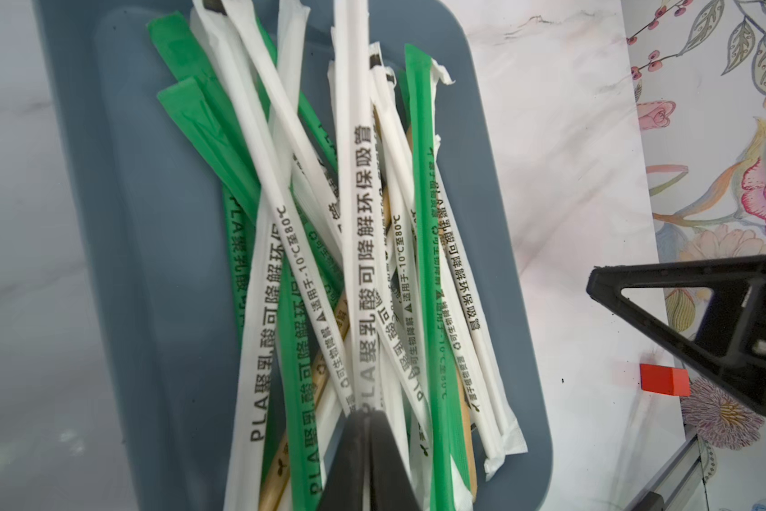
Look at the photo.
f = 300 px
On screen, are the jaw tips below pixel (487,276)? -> yes
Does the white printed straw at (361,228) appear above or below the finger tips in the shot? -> above
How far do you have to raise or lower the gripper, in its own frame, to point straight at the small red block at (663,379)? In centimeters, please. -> 19.0 cm down
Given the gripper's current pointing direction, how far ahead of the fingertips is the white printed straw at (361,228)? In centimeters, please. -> 5.7 cm
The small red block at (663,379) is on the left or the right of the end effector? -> right
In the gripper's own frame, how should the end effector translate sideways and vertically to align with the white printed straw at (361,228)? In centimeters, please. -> 0.3 cm left, 4.2 cm up
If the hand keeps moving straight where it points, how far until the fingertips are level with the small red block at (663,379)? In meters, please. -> 0.196 m
